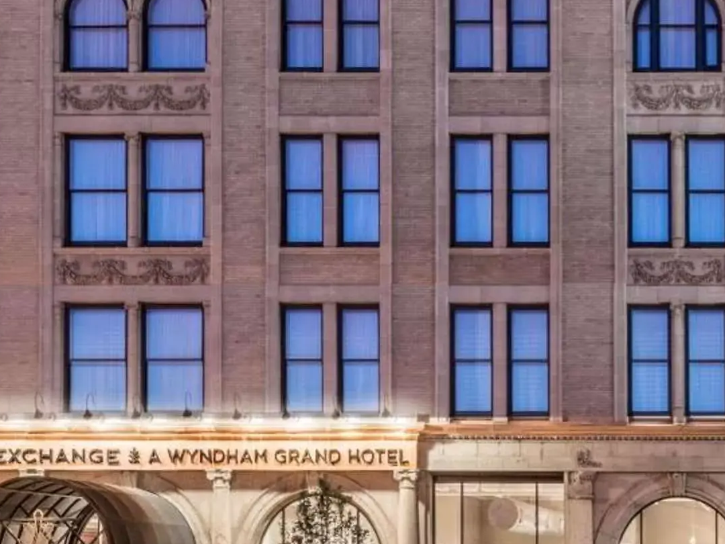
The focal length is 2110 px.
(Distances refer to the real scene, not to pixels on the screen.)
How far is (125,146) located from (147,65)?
70.8 inches

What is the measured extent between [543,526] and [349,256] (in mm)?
6982

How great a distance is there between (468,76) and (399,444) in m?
7.95

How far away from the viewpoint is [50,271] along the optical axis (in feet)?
148

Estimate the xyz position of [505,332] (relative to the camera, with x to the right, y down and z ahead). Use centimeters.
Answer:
(303, 129, 4463)

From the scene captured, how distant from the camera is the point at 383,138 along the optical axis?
4484 cm

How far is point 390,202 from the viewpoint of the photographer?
4476cm

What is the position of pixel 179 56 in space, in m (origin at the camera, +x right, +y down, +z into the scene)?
(-3.91, -4.63, 45.47)

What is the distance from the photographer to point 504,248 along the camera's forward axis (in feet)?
147

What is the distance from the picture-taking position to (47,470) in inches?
1736

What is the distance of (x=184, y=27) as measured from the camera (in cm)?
4541

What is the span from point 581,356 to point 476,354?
2.23m

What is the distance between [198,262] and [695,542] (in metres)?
12.0

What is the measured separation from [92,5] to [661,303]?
45.2ft

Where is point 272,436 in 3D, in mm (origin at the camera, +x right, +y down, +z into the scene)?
(-1849, 3394, 43945)

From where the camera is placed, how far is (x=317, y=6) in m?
45.3

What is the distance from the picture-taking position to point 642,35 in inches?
1761

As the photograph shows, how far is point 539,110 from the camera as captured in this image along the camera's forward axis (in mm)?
44812
